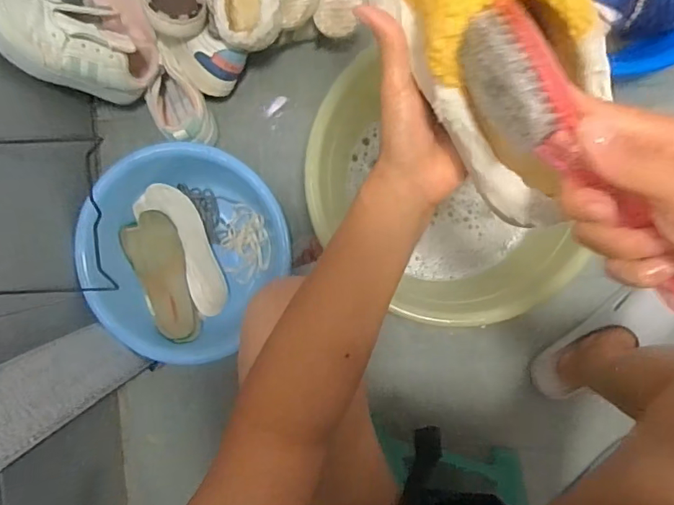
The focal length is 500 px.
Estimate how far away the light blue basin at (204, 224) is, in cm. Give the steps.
Edges: (182, 142), (182, 366)
Real span ≈ 37.1 cm
Apparent span = 366 − 142 = 224 px
Distance = focal length × real span ÷ apparent span = 500 × 37.1 ÷ 224 = 82.8 cm
